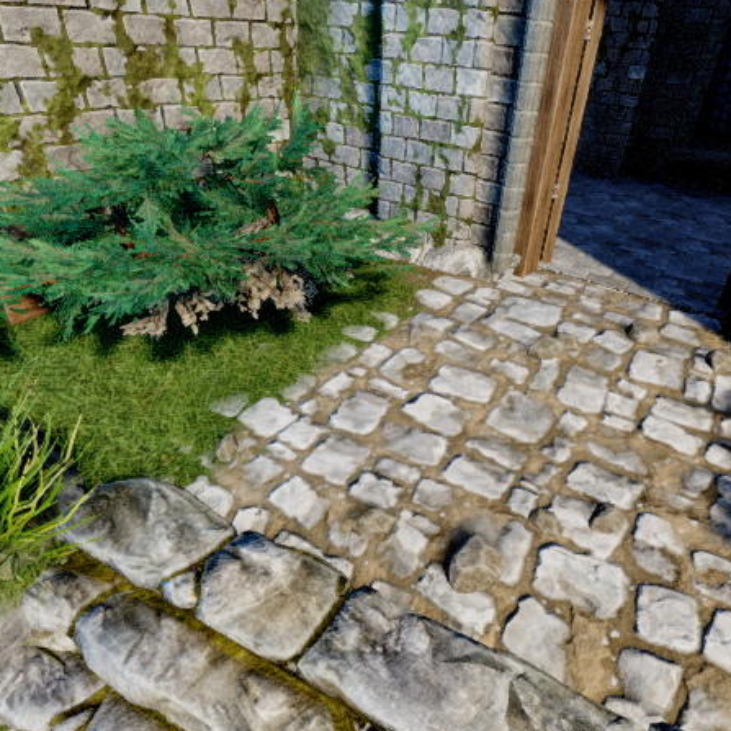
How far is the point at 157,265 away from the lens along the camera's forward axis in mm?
2927

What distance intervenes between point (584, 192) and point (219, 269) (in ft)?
21.1

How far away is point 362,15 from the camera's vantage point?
478 cm

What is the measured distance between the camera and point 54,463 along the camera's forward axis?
10.4 ft

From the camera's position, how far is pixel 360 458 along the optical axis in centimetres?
301

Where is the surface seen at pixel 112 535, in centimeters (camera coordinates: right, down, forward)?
(-126, 87, 271)

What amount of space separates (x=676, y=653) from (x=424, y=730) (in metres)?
1.11

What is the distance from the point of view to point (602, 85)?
8.27m

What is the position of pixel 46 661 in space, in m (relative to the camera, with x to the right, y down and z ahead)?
(-1.51, 1.43, 2.56)

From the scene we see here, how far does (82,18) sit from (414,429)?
138 inches

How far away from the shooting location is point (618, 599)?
221 centimetres

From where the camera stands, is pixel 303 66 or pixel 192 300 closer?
pixel 192 300

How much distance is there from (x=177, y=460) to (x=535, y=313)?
2.82m

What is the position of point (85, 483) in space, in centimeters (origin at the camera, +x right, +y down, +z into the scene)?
(-161, 71, 319)

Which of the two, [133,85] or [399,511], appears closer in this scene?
[399,511]

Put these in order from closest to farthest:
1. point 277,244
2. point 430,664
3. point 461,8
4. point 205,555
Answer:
1. point 430,664
2. point 205,555
3. point 277,244
4. point 461,8

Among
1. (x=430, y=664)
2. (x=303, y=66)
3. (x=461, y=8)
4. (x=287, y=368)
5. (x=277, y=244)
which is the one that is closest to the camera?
(x=430, y=664)

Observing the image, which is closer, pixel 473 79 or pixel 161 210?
pixel 161 210

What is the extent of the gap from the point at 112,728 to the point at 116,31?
14.2ft

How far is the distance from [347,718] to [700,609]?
1622mm

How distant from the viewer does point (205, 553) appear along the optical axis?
263 cm

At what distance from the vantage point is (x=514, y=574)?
2.36 m

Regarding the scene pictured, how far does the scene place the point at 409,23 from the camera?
14.2 ft
